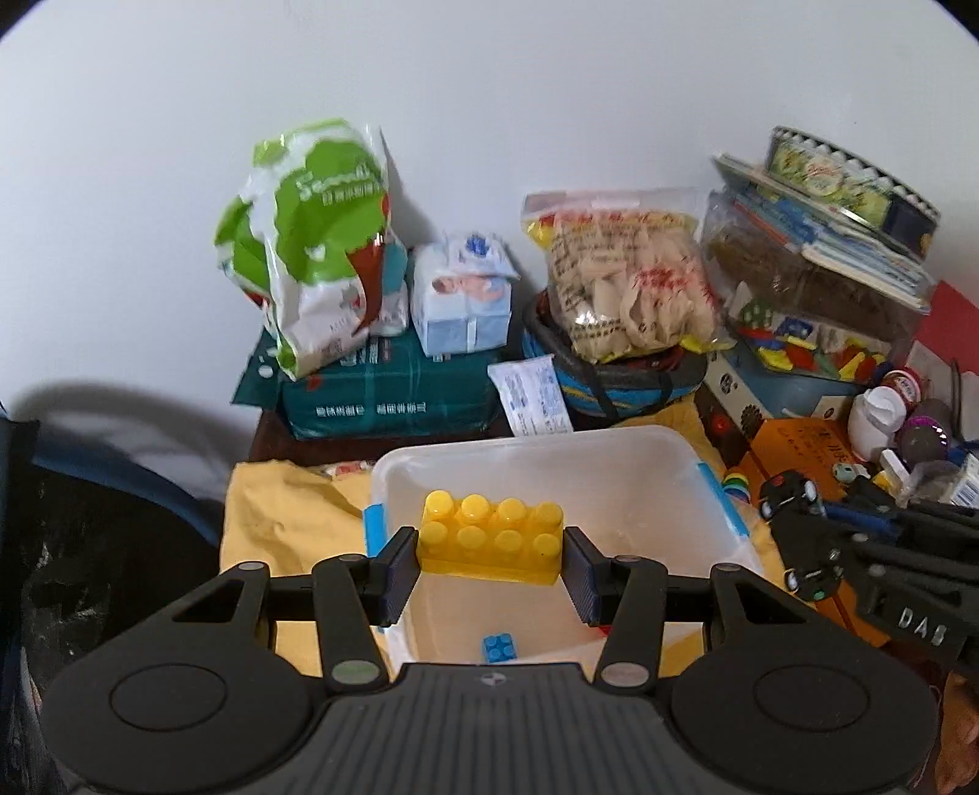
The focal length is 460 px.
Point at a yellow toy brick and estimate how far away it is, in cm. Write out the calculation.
Pixel: (490, 539)
Opposite edges: (485, 579), (494, 501)
Apparent span = √((494 − 485)² + (579 − 501)²) = 79 px
Physical span ≈ 2.6 cm
Depth = focal length × physical span / apparent span = 460 × 2.6 / 79 = 15.1 cm
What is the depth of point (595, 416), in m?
0.588
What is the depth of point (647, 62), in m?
0.445
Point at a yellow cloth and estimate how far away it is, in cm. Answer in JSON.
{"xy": [276, 514], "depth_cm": 44.6}
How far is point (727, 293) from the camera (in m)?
0.590
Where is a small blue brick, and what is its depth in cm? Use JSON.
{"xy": [499, 647], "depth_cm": 36.4}
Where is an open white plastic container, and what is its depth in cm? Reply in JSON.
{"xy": [686, 465], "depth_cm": 38.0}
